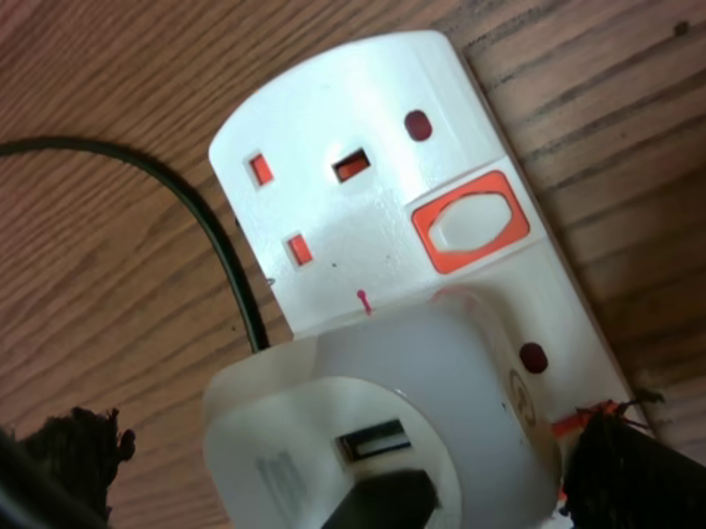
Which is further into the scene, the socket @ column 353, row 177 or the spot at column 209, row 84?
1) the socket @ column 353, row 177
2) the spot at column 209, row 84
2
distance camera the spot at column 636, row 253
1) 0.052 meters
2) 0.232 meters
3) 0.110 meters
3
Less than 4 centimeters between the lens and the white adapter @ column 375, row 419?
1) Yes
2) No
2
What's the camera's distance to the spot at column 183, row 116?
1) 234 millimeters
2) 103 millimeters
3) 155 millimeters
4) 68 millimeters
3
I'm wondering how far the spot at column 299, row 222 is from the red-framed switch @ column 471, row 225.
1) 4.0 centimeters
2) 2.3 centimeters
1
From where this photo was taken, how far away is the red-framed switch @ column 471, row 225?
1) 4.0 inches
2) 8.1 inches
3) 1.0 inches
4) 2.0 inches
1
